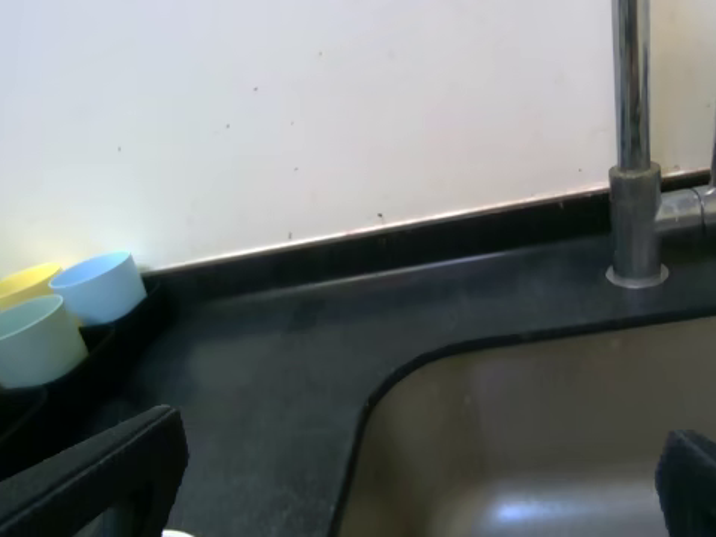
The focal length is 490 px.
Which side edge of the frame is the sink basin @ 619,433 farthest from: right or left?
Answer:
Left
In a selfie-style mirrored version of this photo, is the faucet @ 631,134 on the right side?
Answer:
No
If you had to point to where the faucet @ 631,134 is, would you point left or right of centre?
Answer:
Right
